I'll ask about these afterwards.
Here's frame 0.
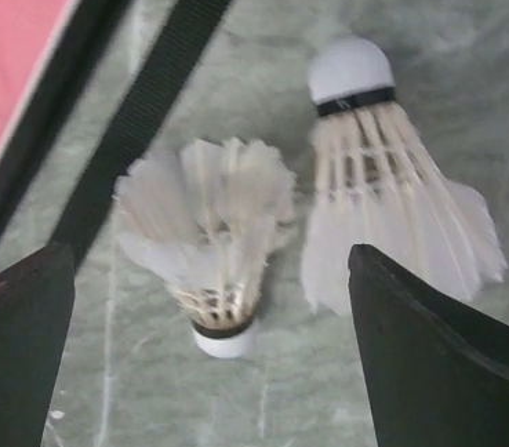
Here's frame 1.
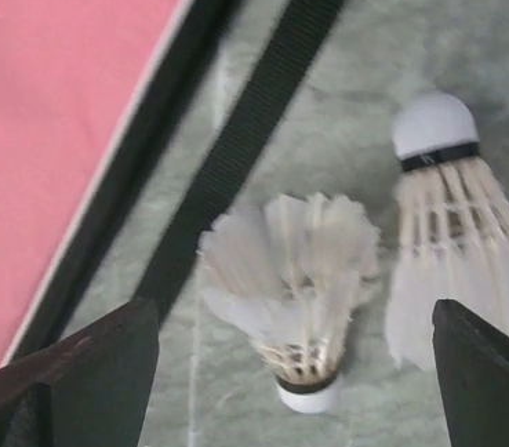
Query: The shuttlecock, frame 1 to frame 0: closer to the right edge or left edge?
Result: left edge
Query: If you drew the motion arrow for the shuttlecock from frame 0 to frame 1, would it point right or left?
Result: right
